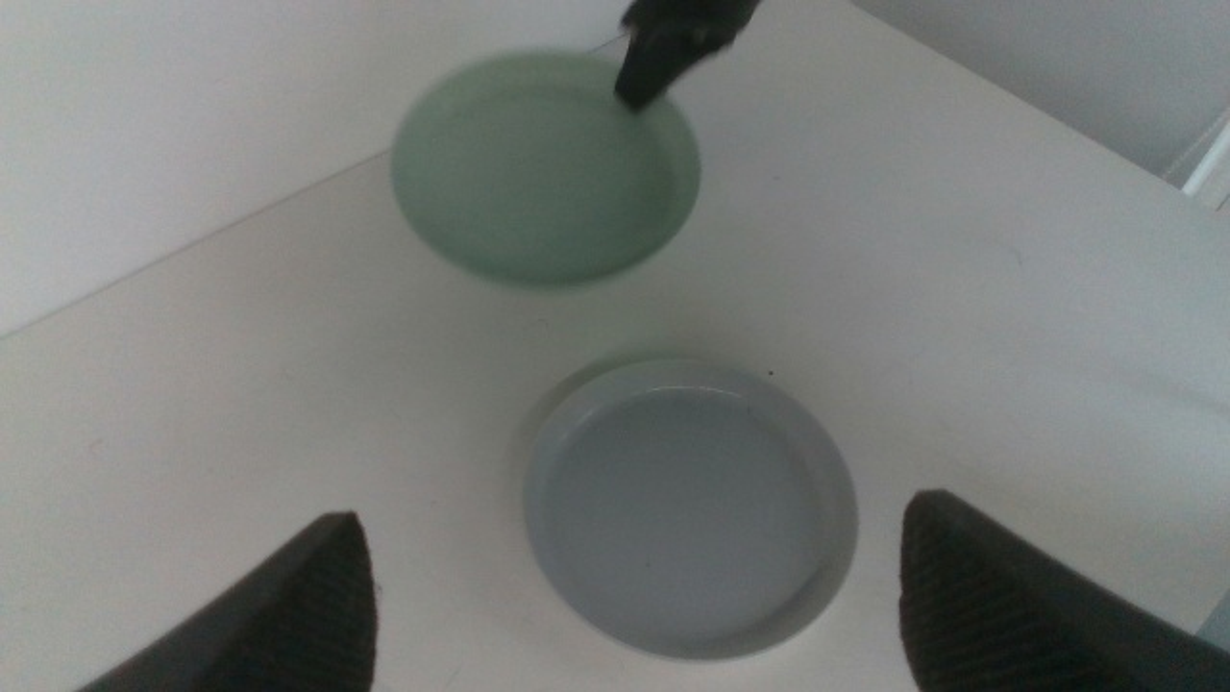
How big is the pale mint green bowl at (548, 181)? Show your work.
Physical size ≈ 18.5 cm
Opposite edges: (393, 169), (698, 169)
Size in pixels = 698 − 393 = 305 px
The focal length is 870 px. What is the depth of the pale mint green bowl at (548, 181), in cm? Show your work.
Distance from the camera = focal length × physical size ÷ size in pixels = 870 × 18.5 ÷ 305 = 52.8 cm
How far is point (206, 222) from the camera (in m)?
0.626
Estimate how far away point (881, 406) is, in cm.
56.8
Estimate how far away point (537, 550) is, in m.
0.481
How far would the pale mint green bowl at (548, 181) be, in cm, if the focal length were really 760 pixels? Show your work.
Distance from the camera = focal length × physical size ÷ size in pixels = 760 × 18.5 ÷ 305 = 46.1 cm
